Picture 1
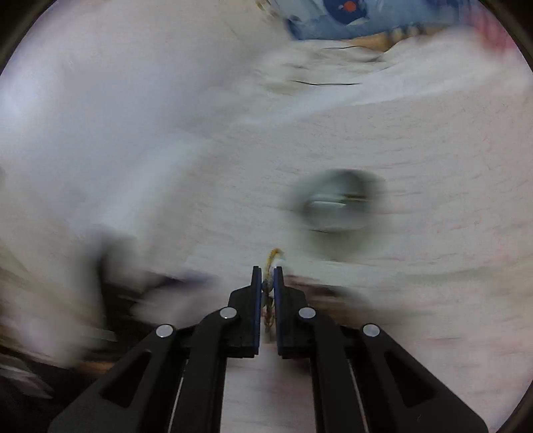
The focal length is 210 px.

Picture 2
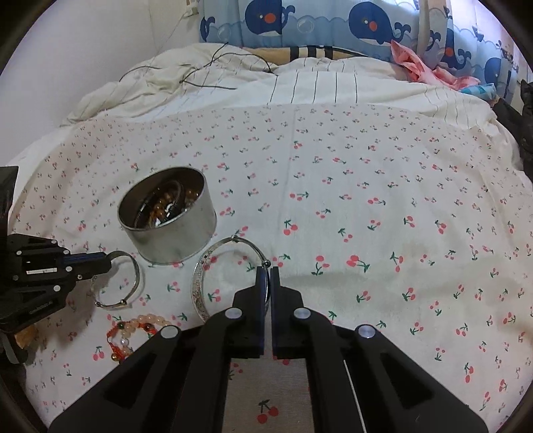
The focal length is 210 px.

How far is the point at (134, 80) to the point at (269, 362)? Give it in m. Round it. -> The distance is about 0.90m.
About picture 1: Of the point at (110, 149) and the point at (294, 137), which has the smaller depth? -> The point at (294, 137) is nearer the lens.
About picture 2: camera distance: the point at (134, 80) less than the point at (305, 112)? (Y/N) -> N
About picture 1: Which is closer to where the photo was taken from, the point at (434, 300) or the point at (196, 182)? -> It's the point at (434, 300).
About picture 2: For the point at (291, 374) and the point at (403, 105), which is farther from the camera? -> The point at (403, 105) lies farther out.
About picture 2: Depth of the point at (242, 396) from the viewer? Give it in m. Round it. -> Roughly 0.10m from the viewpoint.
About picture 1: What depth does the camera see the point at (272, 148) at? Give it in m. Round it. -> The depth is 0.49m.
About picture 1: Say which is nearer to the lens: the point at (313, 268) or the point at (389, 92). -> I'd say the point at (313, 268).
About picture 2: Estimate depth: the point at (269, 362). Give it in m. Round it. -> Around 0.12m.
